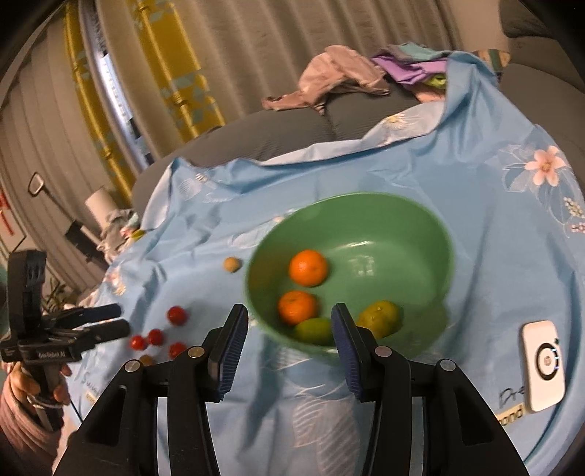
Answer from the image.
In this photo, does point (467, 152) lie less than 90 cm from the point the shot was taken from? Yes.
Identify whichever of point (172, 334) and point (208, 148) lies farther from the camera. point (208, 148)
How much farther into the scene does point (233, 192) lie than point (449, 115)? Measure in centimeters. 26.4
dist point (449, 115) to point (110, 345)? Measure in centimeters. 91.7
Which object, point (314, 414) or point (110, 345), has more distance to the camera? point (110, 345)
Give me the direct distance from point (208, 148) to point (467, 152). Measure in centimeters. 72.8
